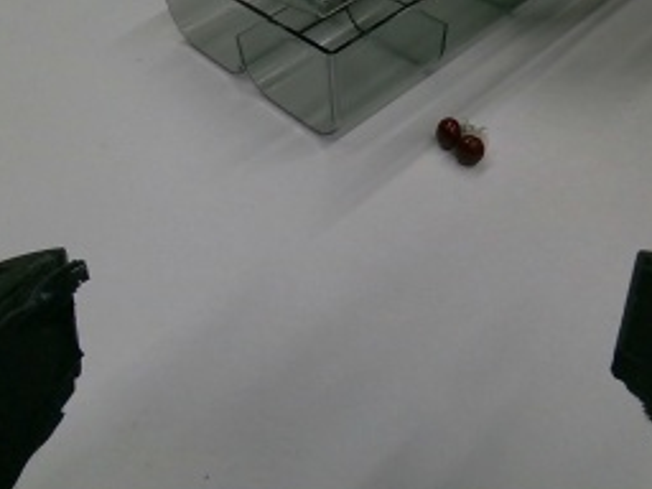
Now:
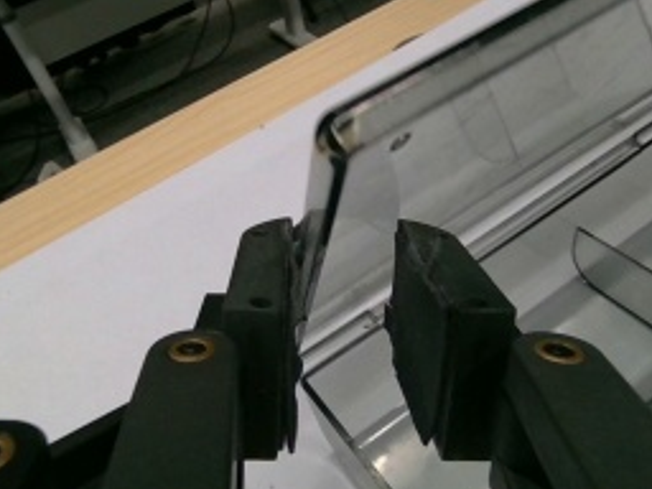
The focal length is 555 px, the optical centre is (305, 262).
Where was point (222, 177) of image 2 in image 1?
out of view
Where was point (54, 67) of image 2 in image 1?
out of view
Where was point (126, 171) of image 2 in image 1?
out of view
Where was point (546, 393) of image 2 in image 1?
on the gripper
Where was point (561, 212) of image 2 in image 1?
out of view
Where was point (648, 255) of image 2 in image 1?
out of view
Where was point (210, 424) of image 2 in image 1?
on the gripper
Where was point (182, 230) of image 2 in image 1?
out of view
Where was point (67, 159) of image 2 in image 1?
out of view
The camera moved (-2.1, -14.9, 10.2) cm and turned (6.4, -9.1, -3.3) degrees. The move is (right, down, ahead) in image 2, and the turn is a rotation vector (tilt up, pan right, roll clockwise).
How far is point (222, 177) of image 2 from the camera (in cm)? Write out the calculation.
In image 1: out of view, so can't triangulate
Depth by eye ≈ 31.2 cm
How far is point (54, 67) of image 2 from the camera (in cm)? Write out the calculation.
In image 1: out of view, so can't triangulate
Depth by eye ≈ 185.2 cm
